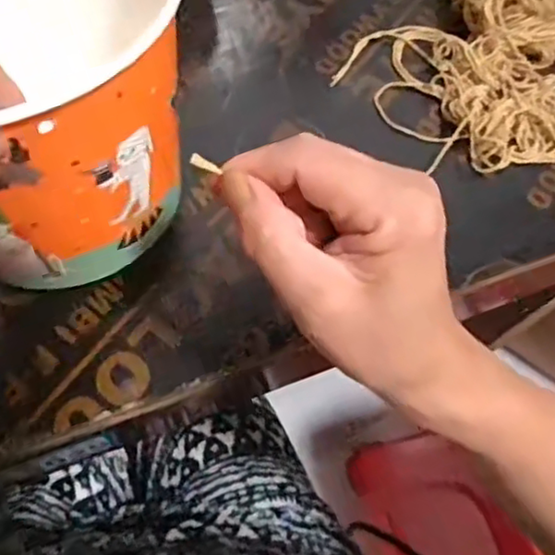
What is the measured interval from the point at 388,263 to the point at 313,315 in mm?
32

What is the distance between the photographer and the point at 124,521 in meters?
0.571

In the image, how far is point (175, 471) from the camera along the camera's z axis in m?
0.565

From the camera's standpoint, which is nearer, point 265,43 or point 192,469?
point 265,43

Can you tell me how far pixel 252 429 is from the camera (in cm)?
57.0

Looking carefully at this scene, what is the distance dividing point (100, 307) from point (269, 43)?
0.225 meters

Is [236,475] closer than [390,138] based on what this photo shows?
No

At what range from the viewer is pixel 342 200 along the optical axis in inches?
8.93

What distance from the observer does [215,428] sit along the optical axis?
0.561 meters

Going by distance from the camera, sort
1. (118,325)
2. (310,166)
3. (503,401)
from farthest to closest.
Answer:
(118,325), (503,401), (310,166)

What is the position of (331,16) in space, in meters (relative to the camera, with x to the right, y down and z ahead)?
(0.039, -0.193, 0.458)

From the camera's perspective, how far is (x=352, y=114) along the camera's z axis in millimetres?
433

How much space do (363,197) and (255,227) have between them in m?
0.040

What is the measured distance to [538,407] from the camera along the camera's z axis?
0.959 ft

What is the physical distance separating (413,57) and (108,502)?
17.92 inches

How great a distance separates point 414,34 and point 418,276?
11.19 inches

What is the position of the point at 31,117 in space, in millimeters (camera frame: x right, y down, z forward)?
(-91, -59, 227)

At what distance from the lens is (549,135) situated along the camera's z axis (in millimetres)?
426

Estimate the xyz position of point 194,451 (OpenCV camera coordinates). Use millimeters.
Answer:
(-72, 143, 561)

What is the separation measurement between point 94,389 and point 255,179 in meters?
0.172

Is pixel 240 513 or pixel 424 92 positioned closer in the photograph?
pixel 424 92

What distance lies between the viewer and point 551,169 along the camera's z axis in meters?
0.426

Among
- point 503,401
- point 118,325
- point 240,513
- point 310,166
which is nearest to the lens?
point 310,166
